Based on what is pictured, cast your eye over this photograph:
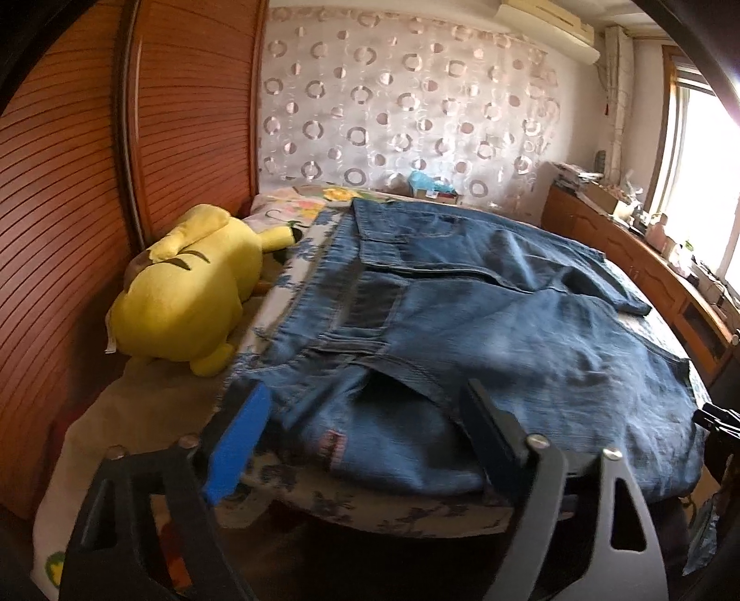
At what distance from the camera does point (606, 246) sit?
49.08 inches

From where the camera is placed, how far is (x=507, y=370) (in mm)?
168

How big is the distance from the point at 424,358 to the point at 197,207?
0.52 metres

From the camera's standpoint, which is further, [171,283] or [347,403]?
[171,283]

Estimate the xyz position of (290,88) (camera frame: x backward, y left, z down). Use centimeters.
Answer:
(-148.9, 51.1, -154.1)

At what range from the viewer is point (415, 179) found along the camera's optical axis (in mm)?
1848

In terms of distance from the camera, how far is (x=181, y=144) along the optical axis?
1.801ft

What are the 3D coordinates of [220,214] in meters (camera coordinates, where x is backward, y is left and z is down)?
(-0.467, 0.270, -0.180)

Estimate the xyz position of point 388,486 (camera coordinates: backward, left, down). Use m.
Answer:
(-0.122, -0.012, 0.087)

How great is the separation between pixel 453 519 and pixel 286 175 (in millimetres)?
2197

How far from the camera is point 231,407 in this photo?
84 mm

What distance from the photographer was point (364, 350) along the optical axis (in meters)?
0.18

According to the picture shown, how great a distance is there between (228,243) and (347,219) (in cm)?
24.0

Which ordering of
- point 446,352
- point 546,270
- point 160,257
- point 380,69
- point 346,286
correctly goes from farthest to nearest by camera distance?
point 380,69, point 160,257, point 546,270, point 346,286, point 446,352

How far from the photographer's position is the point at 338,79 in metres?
1.46

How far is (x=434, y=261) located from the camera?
1.029 ft

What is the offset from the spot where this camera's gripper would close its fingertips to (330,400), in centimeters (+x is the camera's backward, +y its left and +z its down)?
(-1.8, 1.8, 1.4)

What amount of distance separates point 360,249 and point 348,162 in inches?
71.38

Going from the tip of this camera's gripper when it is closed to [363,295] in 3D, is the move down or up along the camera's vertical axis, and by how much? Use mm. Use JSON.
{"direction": "up", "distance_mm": 47}

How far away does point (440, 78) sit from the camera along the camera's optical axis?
1.42 metres

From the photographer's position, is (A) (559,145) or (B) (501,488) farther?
(A) (559,145)

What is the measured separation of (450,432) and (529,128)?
2.29m

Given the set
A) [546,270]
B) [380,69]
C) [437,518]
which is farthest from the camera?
[380,69]

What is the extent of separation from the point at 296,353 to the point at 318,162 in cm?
200.3

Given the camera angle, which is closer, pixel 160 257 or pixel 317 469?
pixel 317 469

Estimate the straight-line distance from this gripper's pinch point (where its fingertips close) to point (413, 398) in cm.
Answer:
5.6

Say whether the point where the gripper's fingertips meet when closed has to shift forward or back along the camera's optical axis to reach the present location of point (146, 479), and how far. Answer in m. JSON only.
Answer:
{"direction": "back", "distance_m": 0.079}
